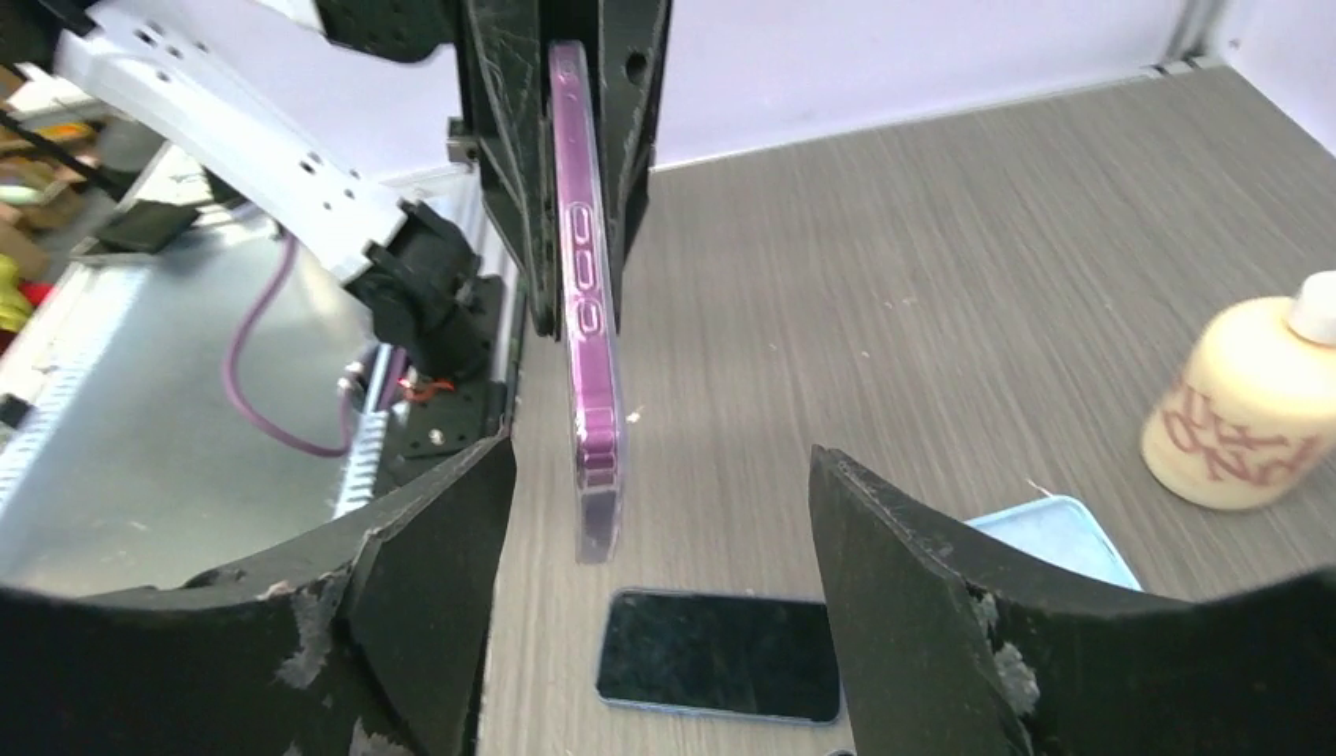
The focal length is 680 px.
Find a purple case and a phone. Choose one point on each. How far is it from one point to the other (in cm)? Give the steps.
Purple case: pixel (586, 287), depth ≈ 15.5 cm
Phone: pixel (708, 654), depth ≈ 41.1 cm
Gap in the image plane ≈ 19.1 cm
Depth gap = 41.1 - 15.5 = 25.6 cm
Total distance = √(gap in the image plane² + depth gap²) = √(19.1² + 25.6²) = 31.9 cm
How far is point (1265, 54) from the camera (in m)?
0.651
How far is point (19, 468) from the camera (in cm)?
63.0
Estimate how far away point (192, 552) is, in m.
0.535
